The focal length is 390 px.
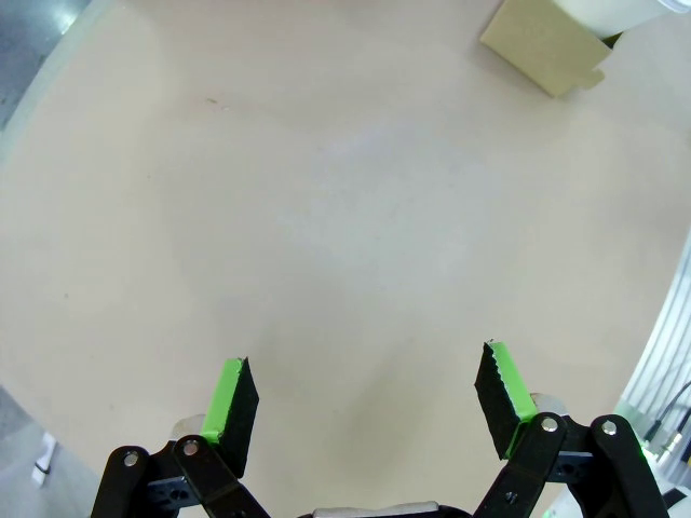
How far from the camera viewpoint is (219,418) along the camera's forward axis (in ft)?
0.33

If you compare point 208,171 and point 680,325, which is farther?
point 680,325

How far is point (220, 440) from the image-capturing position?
0.09 meters

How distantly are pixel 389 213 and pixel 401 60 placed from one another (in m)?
0.13

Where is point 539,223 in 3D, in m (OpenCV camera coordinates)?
(0.154, -0.032, 0.284)

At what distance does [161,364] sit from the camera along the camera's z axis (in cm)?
27.0

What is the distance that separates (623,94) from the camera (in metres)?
0.29

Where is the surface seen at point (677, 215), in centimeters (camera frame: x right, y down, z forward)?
(33.7, -5.0, 29.2)

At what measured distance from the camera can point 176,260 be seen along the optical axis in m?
0.27

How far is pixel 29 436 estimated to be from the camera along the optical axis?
114.1cm

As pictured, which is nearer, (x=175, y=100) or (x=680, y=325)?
(x=175, y=100)

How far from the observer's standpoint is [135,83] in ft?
0.90

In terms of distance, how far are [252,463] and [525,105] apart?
364mm

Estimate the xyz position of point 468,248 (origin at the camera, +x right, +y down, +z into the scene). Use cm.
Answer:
(9.1, -1.2, 28.1)

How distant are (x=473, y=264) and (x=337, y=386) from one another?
5.29 inches

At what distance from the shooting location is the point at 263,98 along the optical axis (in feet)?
0.91

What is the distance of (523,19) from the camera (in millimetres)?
227

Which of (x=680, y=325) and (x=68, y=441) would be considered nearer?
(x=68, y=441)

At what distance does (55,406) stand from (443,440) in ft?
1.10

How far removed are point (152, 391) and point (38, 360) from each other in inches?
4.89

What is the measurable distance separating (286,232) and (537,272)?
195 millimetres
